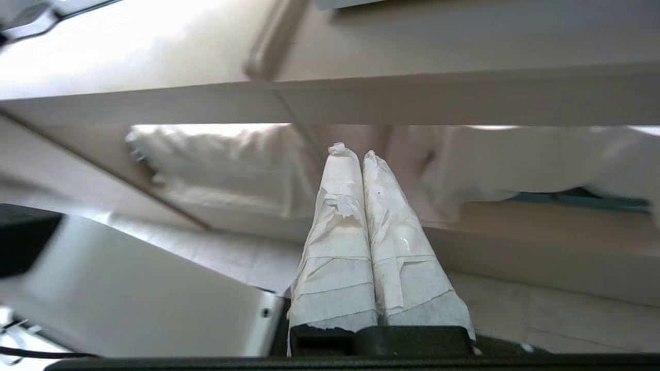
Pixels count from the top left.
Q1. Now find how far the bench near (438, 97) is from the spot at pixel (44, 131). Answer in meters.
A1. Just about 1.062m.

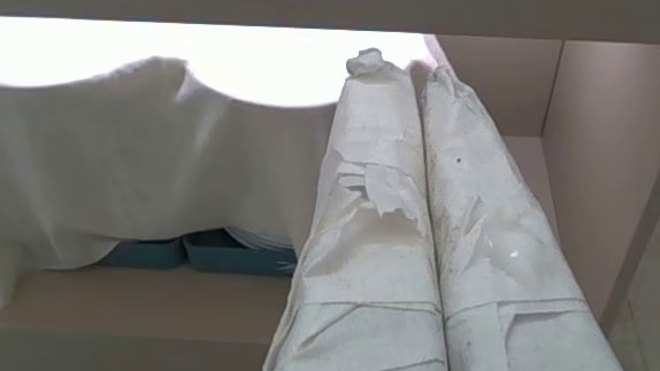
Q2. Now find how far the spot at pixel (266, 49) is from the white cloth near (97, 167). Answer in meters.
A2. Just about 0.206m.

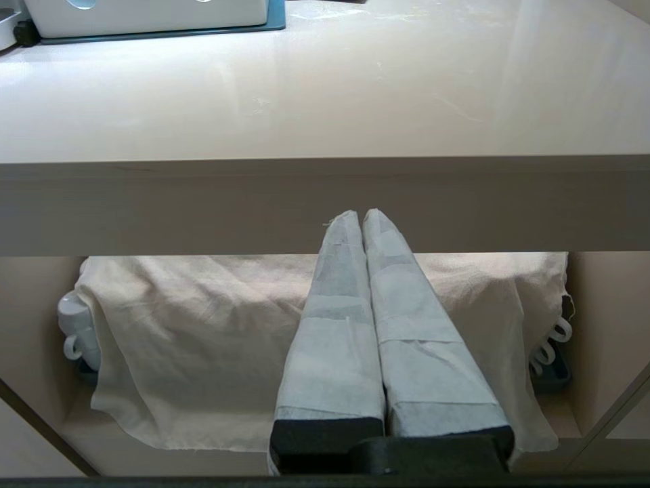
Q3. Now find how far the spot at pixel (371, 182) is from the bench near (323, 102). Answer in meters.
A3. Just about 0.103m.

